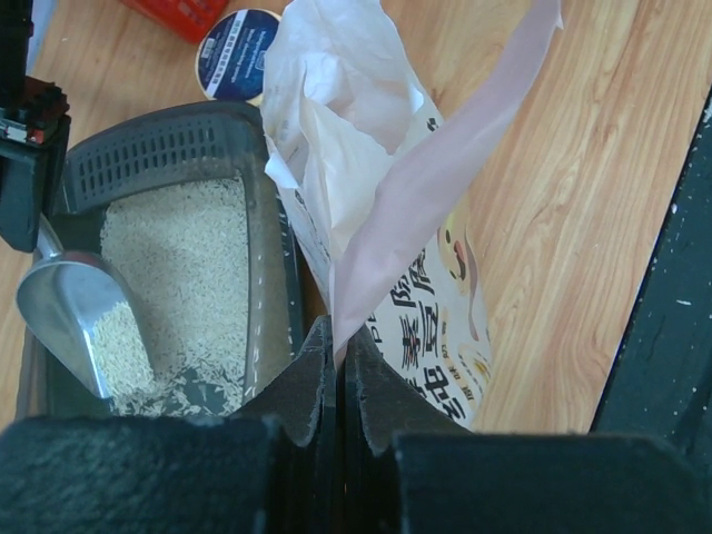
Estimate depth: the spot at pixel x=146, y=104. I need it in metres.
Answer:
0.527 metres
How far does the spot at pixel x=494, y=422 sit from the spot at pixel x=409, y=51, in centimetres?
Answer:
33.5 centimetres
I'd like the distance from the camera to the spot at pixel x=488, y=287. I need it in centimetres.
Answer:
40.1 centimetres
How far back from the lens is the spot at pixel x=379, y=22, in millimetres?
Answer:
193 millimetres
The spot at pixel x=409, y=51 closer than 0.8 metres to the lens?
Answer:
yes
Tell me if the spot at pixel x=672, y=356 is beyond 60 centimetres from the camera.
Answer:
no
